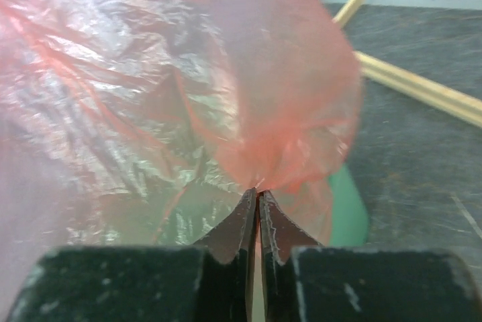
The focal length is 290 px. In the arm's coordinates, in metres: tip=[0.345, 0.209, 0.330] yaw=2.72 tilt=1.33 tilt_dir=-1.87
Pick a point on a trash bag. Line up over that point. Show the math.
Trash bag: at (162, 103)
Where the gripper would land: (358, 255)
Error right in the image ~ -0.093 m
Error up in the image ~ 0.093 m
Image right, in the arm's axes = (cos(yaw), sin(yaw)) = (cos(2.72), sin(2.72)) = (-0.912, 0.409)
Image up, in the arm's axes = (-sin(yaw), cos(yaw)) = (-0.409, -0.912)
Move = error right * image right + error up * image up = -0.093 * (-0.912, 0.409) + 0.093 * (-0.409, -0.912) = (0.047, -0.123) m
New position = tip + move = (0.345, 0.209) + (0.047, -0.123) = (0.392, 0.086) m
Distance to move = sqrt(0.047**2 + (-0.123)**2) = 0.132 m
Lined up before the move (within 0.02 m)? 0.132 >= 0.02, so no
